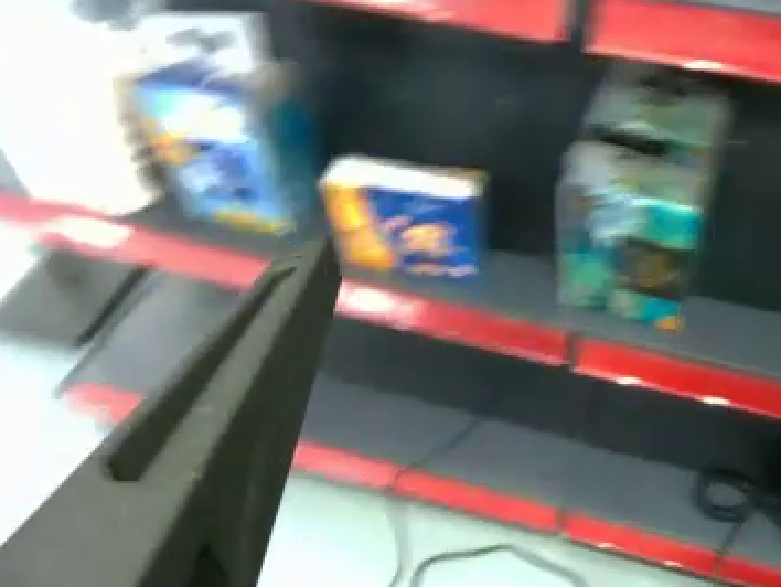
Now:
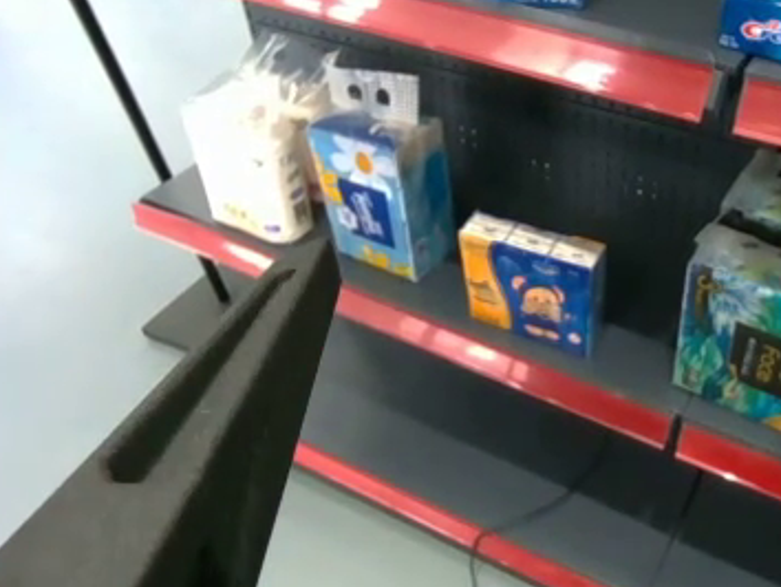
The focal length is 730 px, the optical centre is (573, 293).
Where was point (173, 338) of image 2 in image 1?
[21, 331]
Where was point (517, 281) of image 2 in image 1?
[393, 221]
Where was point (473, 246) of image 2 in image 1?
[340, 192]
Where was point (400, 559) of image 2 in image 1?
[318, 513]
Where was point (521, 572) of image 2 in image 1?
[443, 503]
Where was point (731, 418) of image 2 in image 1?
[622, 325]
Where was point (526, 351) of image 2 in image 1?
[412, 291]
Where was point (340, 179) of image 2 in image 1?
[184, 137]
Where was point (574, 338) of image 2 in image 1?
[461, 270]
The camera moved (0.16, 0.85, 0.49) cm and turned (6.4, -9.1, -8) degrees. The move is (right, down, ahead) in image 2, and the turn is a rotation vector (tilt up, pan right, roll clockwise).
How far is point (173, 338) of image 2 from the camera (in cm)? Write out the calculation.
Same point in image 1: (21, 331)
Lens distortion: small
With the camera's turn undone = (21, 331) rotated by (-6.4, 9.1, 8) degrees = (177, 343)
Shift in y = 343 - 338 = 5 px, too small to triangulate
Estimated depth ≈ 137.2 cm
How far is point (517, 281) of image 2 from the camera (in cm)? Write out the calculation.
Same point in image 1: (393, 221)
Lens distortion: small
With the camera's turn undone = (393, 221) rotated by (-6.4, 9.1, 8) degrees = (519, 288)
Shift in y = 288 - 281 = 7 px, too small to triangulate
Estimated depth ≈ 78.0 cm
